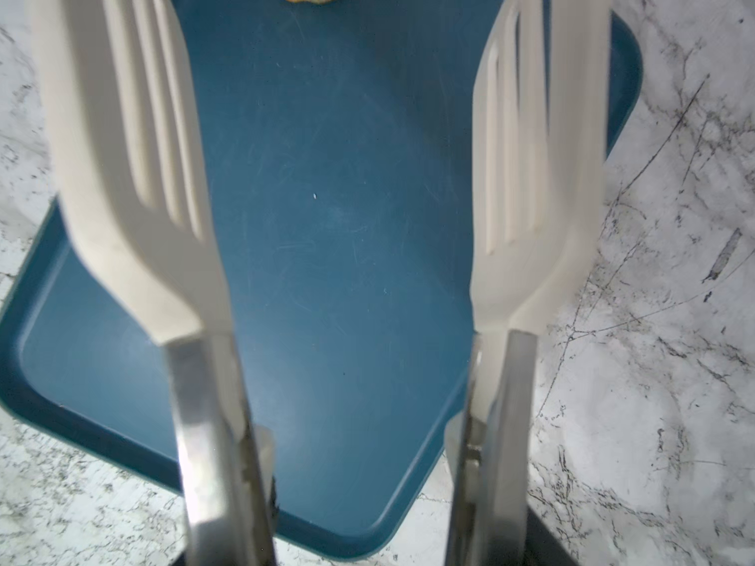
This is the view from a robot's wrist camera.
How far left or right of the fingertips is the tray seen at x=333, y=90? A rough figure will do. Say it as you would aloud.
left by twenty-three millimetres
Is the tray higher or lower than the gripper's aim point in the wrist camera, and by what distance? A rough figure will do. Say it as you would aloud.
up by ninety-six millimetres
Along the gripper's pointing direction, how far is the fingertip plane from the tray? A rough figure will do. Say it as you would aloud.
one hundred sixty-eight millimetres
